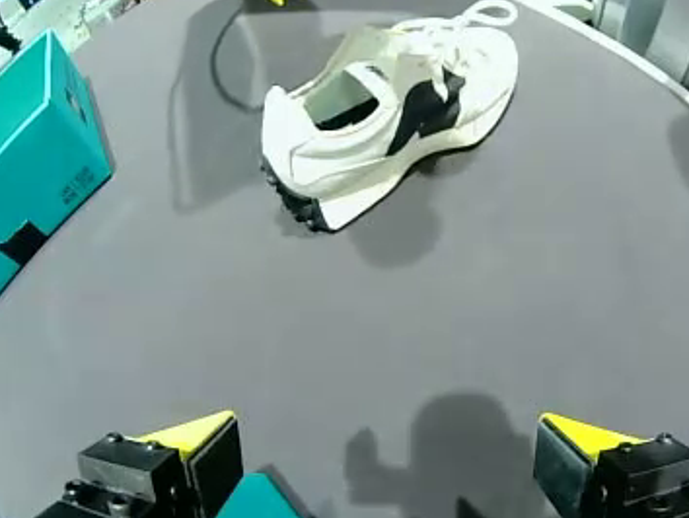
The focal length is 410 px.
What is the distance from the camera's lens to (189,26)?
2.046 ft

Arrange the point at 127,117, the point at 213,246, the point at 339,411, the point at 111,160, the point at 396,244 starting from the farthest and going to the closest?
1. the point at 127,117
2. the point at 111,160
3. the point at 213,246
4. the point at 396,244
5. the point at 339,411

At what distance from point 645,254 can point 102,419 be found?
1.694 ft

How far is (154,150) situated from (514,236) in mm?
421

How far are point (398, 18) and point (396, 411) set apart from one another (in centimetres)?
50.5

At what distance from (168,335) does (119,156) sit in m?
0.280

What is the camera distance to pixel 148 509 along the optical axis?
0.058m

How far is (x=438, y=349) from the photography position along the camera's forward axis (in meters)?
0.293

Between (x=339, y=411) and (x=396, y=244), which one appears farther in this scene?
(x=396, y=244)

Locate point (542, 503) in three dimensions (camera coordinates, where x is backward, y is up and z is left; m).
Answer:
(-0.225, -0.171, -0.131)

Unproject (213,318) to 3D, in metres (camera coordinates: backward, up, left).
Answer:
(-0.341, -0.050, 0.114)

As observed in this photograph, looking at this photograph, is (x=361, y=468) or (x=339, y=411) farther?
(x=339, y=411)

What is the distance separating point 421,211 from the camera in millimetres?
350

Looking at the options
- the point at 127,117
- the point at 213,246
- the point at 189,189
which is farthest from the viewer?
the point at 127,117

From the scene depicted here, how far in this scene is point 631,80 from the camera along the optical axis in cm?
39.0

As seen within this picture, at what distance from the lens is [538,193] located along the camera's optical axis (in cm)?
33.7

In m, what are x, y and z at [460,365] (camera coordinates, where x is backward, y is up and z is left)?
(-0.284, -0.077, -0.083)

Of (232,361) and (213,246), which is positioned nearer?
(232,361)

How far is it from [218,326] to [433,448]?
0.650 ft

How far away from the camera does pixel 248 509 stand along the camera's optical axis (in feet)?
0.689

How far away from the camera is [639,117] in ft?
1.185

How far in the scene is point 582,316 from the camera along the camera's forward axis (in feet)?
0.918

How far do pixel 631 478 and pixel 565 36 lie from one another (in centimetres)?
58.0
